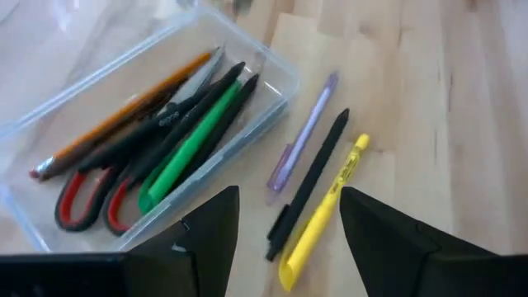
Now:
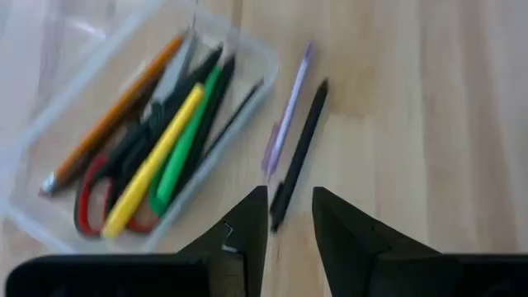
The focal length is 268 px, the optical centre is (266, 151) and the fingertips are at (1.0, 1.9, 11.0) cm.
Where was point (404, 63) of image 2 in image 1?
[429, 105]
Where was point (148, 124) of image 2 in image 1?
[159, 121]
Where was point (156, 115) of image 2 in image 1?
[169, 115]
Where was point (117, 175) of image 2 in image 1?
[113, 168]
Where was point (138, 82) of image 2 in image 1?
[158, 86]
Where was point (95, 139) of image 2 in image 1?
[102, 130]
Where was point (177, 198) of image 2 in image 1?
[169, 200]
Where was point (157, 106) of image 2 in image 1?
[173, 105]
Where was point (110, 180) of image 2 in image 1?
[105, 173]
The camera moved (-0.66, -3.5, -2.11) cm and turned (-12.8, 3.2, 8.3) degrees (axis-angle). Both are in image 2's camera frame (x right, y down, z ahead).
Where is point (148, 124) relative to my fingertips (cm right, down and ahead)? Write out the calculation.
Match in image 1: (159, 121)
Lens distortion: small
Without the rotation = (159, 121) rotated by (12.8, -3.2, -8.3) degrees = (128, 75)
Disparity in y = 75 - 124 = -49 px
Pixels from centre = 75 - 151 = -76 px
Depth = (focal length * move down - pixels from centre * move ahead) / disparity = (268 * (-3.5) - (-76) * (-2.11)) / (-49) = (-938 - 160.36) / (-49) = -1098.36 / (-49) = 22.4 cm
Right of the camera = (x - centre x) * depth / focal length = (148 - 266) * 22.4 / 268 = -9.9 cm
Down from the camera = (y - centre y) * depth / focal length = (124 - 151) * 22.4 / 268 = -2.3 cm
From the fingertips = (right, down, depth) - fingertips = (-9.9, -2.3, 22.4) - (1.0, 1.9, 11.0) = (-10.9, -4.2, 11.4) cm
Would the fingertips close on that exact spot? no
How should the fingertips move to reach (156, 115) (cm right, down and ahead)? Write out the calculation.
Match in image 1: (169, 115)
Lens distortion: small
Without the rotation = (169, 115) rotated by (12.8, -3.2, -8.3) degrees = (137, 67)
Disparity in y = 67 - 115 = -48 px
Pixels from centre = 67 - 151 = -84 px
Depth = (focal length * move down - pixels from centre * move ahead) / disparity = (268 * (-3.5) - (-84) * (-2.11)) / (-48) = (-938 - 177.24) / (-48) = -1115.24 / (-48) = 23.2 cm
Right of the camera = (x - centre x) * depth / focal length = (156 - 266) * 23.2 / 268 = -9.5 cm
Down from the camera = (y - centre y) * depth / focal length = (115 - 151) * 23.2 / 268 = -3.1 cm
From the fingertips = (right, down, depth) - fingertips = (-9.5, -3.1, 23.2) - (1.0, 1.9, 11.0) = (-10.5, -5.0, 12.2) cm
Would the fingertips close on that exact spot? no
